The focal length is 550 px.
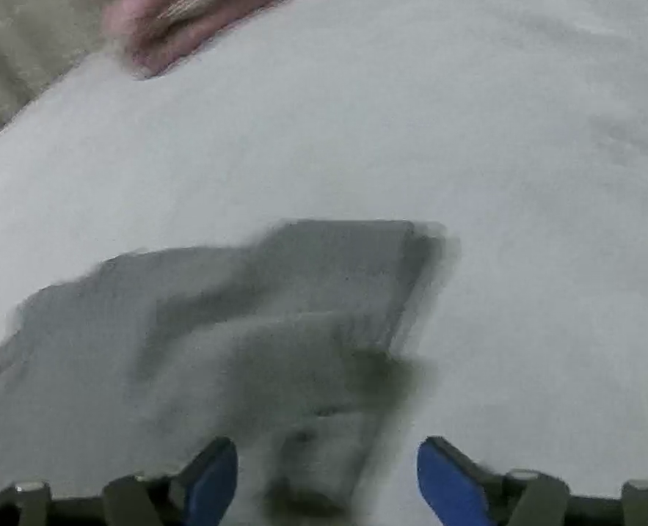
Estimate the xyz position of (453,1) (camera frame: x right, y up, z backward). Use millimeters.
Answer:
(102, 213, -396)

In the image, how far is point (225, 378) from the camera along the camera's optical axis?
199 millimetres

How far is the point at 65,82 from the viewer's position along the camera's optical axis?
3.576ft

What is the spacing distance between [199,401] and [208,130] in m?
0.291

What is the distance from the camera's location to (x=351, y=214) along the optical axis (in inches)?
10.58

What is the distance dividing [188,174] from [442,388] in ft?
0.910

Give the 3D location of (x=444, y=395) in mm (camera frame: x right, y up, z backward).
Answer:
(41, -45, -178)

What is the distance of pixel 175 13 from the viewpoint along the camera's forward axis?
0.671m

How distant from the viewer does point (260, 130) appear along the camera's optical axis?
38.7 centimetres

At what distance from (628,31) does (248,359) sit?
0.280 m

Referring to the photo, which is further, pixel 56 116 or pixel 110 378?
pixel 56 116

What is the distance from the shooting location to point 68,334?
30.9 centimetres

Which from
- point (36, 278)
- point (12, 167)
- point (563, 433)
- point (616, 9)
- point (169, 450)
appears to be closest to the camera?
point (563, 433)

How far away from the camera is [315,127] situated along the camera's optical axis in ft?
1.142

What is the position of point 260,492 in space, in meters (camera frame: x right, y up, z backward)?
(-0.022, -0.077, -0.171)

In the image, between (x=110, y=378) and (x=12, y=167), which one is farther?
(x=12, y=167)

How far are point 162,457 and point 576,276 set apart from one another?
179 mm

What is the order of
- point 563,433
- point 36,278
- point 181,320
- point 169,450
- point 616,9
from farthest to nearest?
point 36,278, point 616,9, point 181,320, point 169,450, point 563,433

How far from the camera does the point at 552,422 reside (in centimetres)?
15.3

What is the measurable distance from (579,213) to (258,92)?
1.029ft

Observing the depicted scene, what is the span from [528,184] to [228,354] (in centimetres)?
14.6

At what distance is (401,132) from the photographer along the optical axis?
29.9cm

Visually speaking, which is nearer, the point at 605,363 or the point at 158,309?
the point at 605,363
